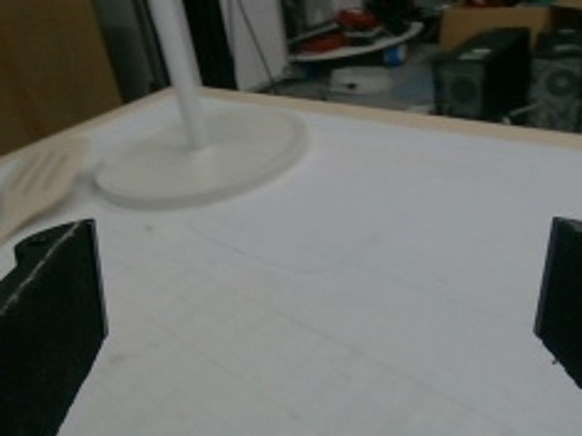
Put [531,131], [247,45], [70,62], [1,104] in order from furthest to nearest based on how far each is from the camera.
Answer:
[247,45] > [70,62] > [1,104] > [531,131]

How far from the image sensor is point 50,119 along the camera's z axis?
1919 mm

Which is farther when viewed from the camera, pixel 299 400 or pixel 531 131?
pixel 531 131

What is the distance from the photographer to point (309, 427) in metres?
0.234

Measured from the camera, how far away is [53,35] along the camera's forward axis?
73.21 inches

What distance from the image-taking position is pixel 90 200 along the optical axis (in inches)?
18.96

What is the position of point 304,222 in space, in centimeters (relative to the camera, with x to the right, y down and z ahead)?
(0.9, 0.4, 38.6)

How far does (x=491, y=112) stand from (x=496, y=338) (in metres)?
1.632

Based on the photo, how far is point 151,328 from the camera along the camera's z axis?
1.010 feet

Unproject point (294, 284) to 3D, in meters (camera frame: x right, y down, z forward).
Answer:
(0.002, 0.040, 0.324)

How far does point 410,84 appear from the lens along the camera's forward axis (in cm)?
279.3

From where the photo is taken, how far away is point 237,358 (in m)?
0.277

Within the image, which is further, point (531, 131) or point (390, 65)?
point (390, 65)

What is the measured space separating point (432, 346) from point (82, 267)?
0.210m

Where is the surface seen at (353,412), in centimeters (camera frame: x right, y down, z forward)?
(2.7, 8.6, 23.6)

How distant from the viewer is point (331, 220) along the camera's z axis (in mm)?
382

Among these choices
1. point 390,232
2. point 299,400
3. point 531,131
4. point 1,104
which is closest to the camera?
point 299,400

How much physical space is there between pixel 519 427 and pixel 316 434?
3.22 inches

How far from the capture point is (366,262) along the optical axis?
33.2cm

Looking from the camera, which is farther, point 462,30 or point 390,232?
point 462,30

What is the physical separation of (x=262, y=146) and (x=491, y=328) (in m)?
0.287

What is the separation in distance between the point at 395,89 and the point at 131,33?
51.65 inches

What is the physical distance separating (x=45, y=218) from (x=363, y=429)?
0.358m
